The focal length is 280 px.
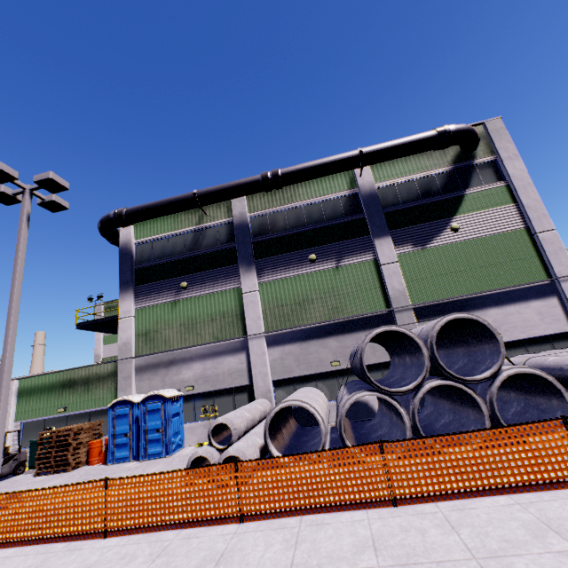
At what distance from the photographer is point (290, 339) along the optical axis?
51.4 ft

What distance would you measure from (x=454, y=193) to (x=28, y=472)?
27.5m

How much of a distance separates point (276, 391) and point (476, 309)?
1117 centimetres

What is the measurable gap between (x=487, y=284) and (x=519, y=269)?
1.78 metres

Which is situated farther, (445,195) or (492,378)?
(445,195)

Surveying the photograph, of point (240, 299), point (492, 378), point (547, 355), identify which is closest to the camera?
point (492, 378)

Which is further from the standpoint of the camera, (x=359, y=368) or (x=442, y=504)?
(x=359, y=368)

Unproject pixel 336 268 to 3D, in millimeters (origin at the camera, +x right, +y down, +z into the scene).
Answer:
(3030, -891, 16297)

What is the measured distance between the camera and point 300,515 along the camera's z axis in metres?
5.58

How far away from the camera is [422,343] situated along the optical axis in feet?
28.4

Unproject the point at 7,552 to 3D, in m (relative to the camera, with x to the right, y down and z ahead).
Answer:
(-5.96, 5.79, 6.12)

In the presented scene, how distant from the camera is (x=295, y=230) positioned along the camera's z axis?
17375 millimetres

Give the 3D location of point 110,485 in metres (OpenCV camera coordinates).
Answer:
(-3.85, 4.46, 6.30)

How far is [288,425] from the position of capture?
41.3 ft

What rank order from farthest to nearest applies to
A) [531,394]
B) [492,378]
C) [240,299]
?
[240,299] → [531,394] → [492,378]

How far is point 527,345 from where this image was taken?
45.3ft

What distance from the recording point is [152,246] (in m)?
18.9

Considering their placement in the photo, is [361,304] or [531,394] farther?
[361,304]

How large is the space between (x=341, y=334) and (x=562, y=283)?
11.0 meters

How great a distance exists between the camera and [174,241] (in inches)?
739

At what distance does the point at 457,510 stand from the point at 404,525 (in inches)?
39.6

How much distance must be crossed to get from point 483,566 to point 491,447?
2.21 metres

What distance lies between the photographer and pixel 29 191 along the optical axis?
30.7 feet
